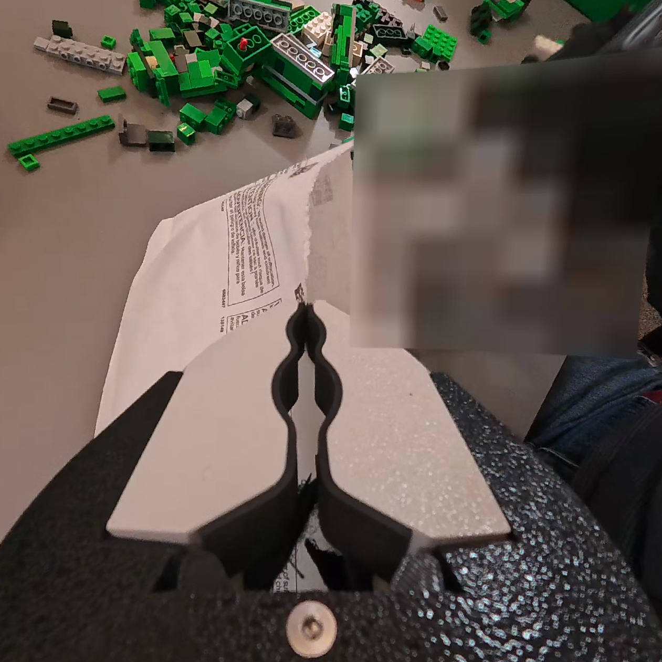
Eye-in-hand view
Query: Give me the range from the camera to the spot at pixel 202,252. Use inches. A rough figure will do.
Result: Roughly 7 inches.
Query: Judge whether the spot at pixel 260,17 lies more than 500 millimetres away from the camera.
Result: No.
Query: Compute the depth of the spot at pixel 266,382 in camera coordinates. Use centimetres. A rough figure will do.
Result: Roughly 9 centimetres.
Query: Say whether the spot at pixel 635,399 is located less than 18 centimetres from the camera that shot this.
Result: No.
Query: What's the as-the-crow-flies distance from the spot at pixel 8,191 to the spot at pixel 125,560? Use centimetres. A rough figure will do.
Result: Roughly 27 centimetres.
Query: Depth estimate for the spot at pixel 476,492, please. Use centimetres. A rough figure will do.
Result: Roughly 7 centimetres.
